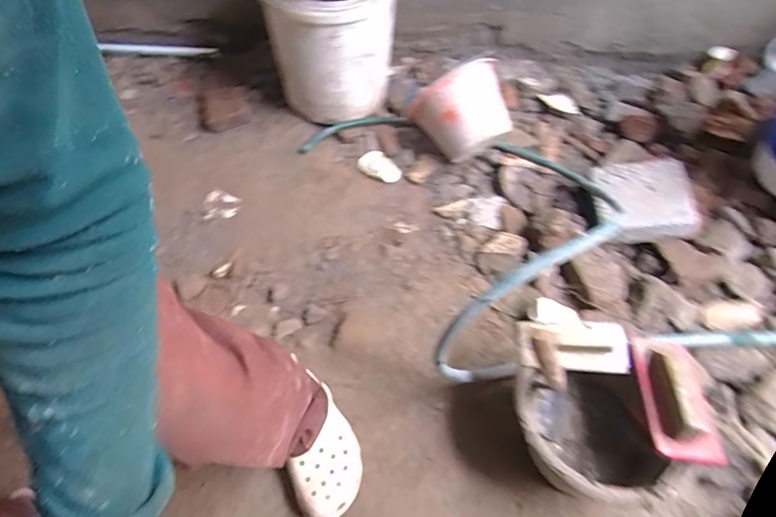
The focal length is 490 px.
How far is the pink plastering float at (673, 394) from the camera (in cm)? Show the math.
Endpoints: (656, 340), (693, 463)
Physical size ≈ 18.2 cm
Size in pixels = √((693 − 656)² + (463 − 340)²) = 128 px
Distance = focal length × physical size / size in pixels = 490 × 18.2 / 128 = 69.7 cm
